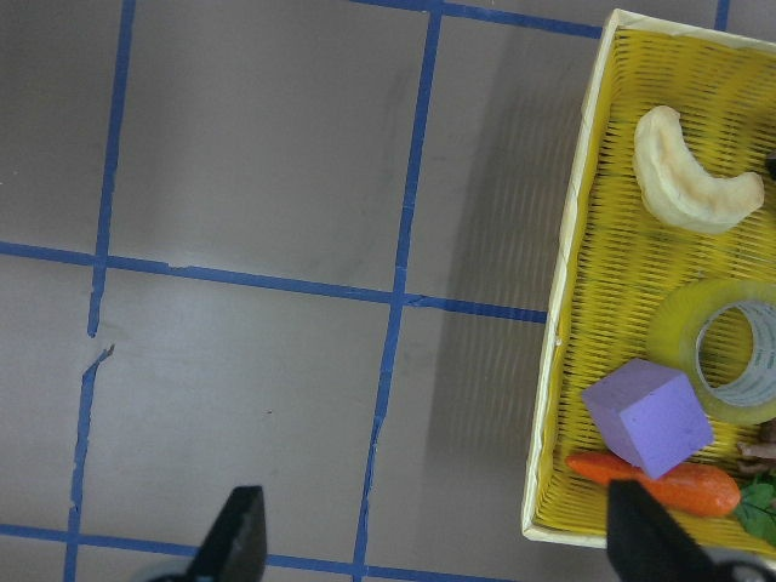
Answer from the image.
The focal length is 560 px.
[request] From the fingertips, how far forward (along the gripper axis) is the tray at column 559, row 340? Roughly is fine. Answer in a sentence.
[reply] Counting only the direction the gripper points, the tray at column 559, row 340 is ahead of the jaw tips by 25 cm.
[request] For the tray at column 559, row 340, what's the left/right correction for the gripper? Roughly is fine. Answer in a sentence.
[reply] Seen from the wrist camera, the tray at column 559, row 340 is offset from the fingertips by 11 cm to the right.
